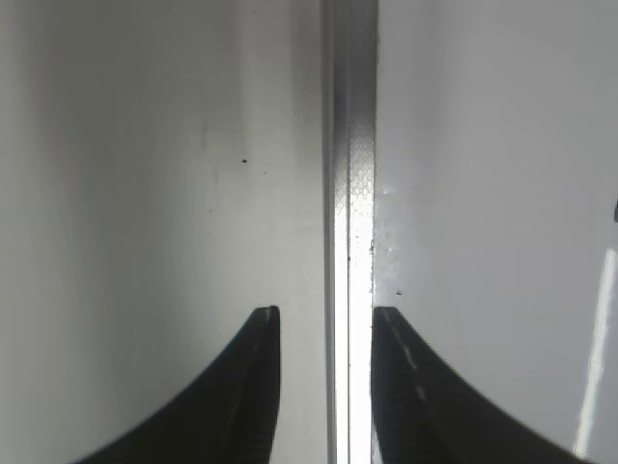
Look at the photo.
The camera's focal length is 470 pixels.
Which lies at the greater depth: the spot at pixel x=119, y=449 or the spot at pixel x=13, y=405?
The spot at pixel x=13, y=405.
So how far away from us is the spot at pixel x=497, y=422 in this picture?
72 millimetres.
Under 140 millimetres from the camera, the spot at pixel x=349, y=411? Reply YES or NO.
NO.
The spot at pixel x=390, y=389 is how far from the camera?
97 millimetres.
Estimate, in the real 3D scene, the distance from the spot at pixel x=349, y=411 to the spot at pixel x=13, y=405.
151 millimetres.
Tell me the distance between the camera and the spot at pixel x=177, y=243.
198 millimetres.
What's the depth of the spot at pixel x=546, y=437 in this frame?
230 millimetres.
